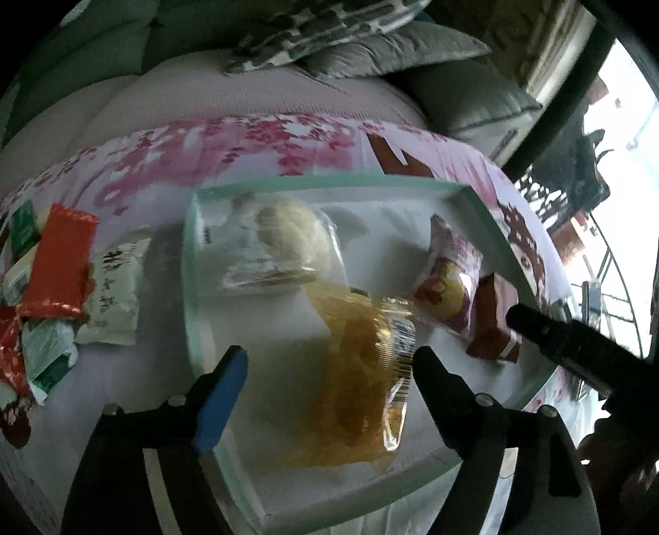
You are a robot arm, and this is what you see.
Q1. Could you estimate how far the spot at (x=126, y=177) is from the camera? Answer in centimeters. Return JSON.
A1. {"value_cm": 18.6}

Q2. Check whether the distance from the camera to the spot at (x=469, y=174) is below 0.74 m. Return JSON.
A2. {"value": true}

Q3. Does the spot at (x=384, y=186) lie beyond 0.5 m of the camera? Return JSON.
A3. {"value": false}

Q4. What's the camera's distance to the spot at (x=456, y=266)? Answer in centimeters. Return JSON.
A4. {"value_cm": 16.7}

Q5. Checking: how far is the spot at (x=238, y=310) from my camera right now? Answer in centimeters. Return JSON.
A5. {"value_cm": 15.7}

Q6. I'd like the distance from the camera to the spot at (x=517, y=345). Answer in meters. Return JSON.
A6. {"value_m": 0.166}

